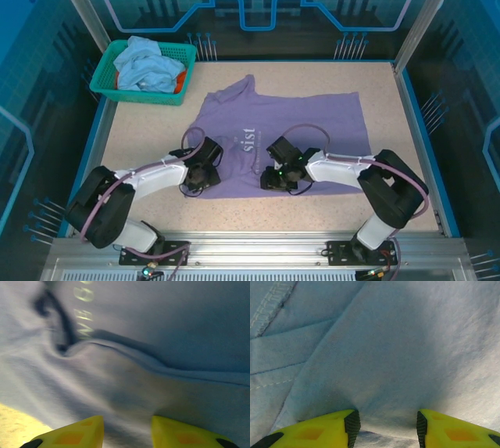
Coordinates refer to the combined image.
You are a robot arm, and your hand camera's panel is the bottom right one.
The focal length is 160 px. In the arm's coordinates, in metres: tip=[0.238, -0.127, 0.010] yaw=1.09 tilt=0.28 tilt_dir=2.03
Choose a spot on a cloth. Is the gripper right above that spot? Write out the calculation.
Cloth: pixel (395, 342)
Spot straight below the gripper: (384, 416)
Error right in the picture ≈ 0.006 m
Error up in the picture ≈ 0.043 m
Picture right, in the arm's axes = (cos(yaw), sin(yaw)) = (cos(1.09), sin(1.09)) = (0.462, 0.887)
Picture up, in the arm's axes = (-sin(yaw), cos(yaw)) = (-0.887, 0.462)
Move = error right · picture right + error up · picture up = 0.006 · (0.462, 0.887) + 0.043 · (-0.887, 0.462) = (-0.035, 0.025) m
Target = tip + move = (0.238, -0.127) + (-0.035, 0.025) = (0.203, -0.102) m
Length of the move = √((-0.035)² + 0.025²) = 0.043 m
Lined up (within 0.02 m)? 0.043 ≥ 0.02, so no
